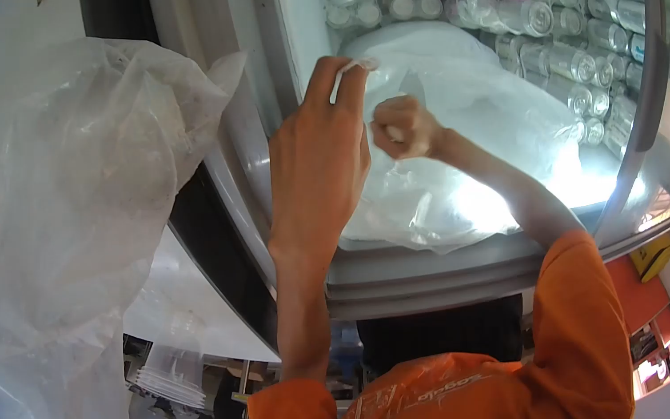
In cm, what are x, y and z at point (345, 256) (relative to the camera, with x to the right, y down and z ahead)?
(1.3, 6.0, 34.4)

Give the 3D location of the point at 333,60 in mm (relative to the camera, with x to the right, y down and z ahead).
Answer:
(-2, -97, 159)

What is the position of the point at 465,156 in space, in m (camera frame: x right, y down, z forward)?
(0.160, -0.064, 0.302)

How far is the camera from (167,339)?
0.259 meters

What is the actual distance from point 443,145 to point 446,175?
0.147 feet

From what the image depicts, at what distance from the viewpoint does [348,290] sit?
31.1cm

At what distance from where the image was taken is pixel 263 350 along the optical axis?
13.16 inches

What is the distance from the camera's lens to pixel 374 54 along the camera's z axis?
61.5 cm

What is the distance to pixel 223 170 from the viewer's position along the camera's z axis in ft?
0.591

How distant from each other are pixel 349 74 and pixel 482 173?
0.739ft

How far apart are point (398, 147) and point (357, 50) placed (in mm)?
480

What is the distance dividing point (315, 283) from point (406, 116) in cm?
19.8

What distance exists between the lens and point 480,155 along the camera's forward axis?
0.970ft

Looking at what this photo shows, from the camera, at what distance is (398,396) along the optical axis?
0.822ft

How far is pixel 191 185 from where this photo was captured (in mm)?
283

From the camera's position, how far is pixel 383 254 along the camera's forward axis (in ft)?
1.150
